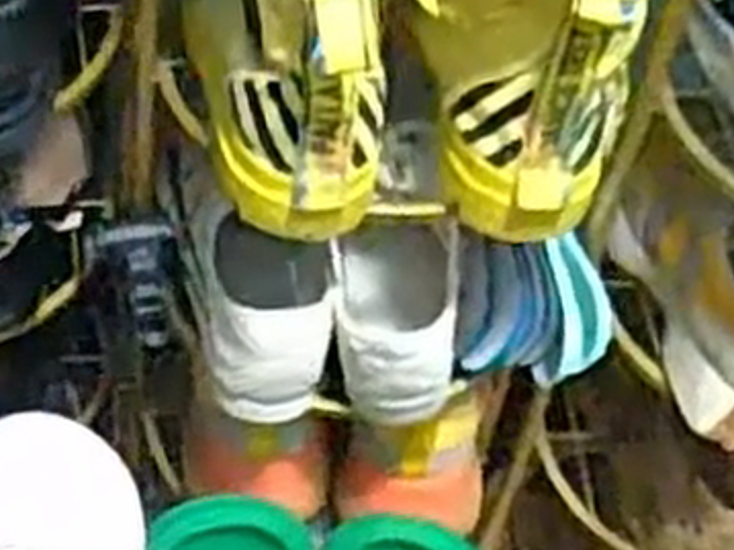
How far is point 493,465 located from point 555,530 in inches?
2.56

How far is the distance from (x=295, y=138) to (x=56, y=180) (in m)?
0.269

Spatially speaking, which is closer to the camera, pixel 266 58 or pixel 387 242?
pixel 266 58

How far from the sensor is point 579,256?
86.2cm

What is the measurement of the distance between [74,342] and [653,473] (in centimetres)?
38.4

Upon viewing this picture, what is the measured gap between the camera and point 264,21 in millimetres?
680

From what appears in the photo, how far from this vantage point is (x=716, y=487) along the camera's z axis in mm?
966

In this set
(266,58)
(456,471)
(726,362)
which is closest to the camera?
(266,58)

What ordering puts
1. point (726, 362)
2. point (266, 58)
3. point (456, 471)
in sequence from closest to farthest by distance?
point (266, 58) → point (726, 362) → point (456, 471)

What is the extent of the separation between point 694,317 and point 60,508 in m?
0.369

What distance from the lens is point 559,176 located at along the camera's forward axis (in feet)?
2.375

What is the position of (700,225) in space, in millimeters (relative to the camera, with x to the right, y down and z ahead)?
(182, -26, 864)

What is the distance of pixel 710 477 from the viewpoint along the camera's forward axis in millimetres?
967

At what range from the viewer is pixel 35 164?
0.913 metres

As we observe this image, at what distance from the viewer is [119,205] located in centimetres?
91.9

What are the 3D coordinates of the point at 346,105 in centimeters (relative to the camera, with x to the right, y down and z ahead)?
(-1.0, -7.6, 68.7)

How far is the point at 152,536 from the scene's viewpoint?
89.7 centimetres

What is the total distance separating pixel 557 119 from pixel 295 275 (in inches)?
7.97

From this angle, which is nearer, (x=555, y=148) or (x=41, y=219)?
(x=555, y=148)

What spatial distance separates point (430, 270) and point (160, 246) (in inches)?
6.04

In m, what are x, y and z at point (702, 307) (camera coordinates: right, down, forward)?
(0.182, 0.019, 0.857)

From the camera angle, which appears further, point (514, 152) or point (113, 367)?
point (113, 367)

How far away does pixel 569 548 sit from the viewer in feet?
3.685
